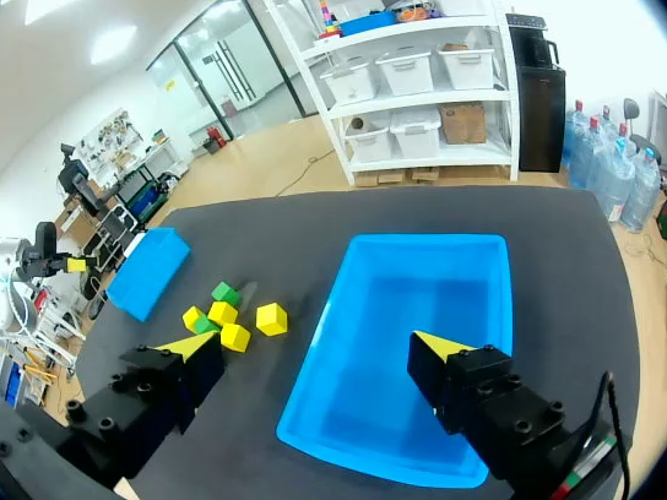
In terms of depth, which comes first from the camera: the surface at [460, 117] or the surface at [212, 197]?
The surface at [460, 117].
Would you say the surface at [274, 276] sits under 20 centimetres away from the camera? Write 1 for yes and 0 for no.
0
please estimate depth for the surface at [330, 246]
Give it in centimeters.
41 centimetres.
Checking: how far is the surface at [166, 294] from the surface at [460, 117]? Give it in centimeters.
159 centimetres.
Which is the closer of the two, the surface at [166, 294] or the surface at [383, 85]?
The surface at [166, 294].
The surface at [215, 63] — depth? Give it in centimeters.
279 centimetres.
